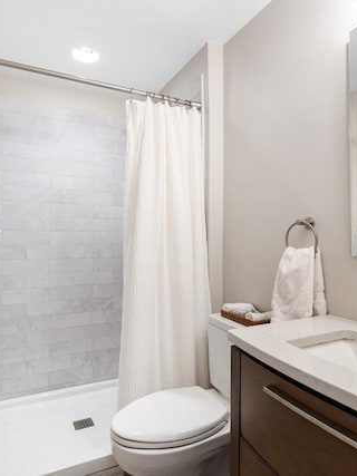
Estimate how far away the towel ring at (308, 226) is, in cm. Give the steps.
Opposite edges: (314, 220), (314, 253)
Physical size ≈ 14.2 cm
Size in the image = 253 - 220 = 33 px
Focal length ≈ 320 px
Depth = focal length · physical size / size in the image = 320 · 14.2 / 33 = 137.7 cm
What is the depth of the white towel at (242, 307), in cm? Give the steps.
Opposite edges: (221, 309), (257, 309)
Physical size ≈ 17.5 cm
Size in the image = 257 - 221 = 36 px
Depth = focal length · physical size / size in the image = 320 · 17.5 / 36 = 155.6 cm
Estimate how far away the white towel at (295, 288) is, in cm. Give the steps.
Opposite edges: (298, 247), (298, 318)
Physical size ≈ 29.1 cm
Size in the image = 318 - 247 = 71 px
Depth = focal length · physical size / size in the image = 320 · 29.1 / 71 = 131.2 cm
